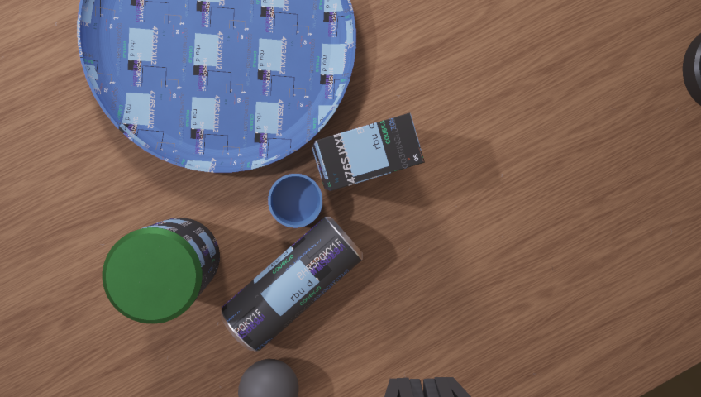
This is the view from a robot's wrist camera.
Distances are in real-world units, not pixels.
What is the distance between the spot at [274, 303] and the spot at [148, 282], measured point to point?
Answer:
11.3cm.
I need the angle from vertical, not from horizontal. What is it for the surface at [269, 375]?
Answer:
41 degrees.
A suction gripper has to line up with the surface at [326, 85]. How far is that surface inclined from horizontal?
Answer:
24 degrees.
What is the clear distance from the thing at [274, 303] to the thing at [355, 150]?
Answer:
2.6cm.
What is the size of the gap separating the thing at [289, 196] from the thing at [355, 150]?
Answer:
0.5cm.
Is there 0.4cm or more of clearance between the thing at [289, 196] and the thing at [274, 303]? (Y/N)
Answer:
Y.
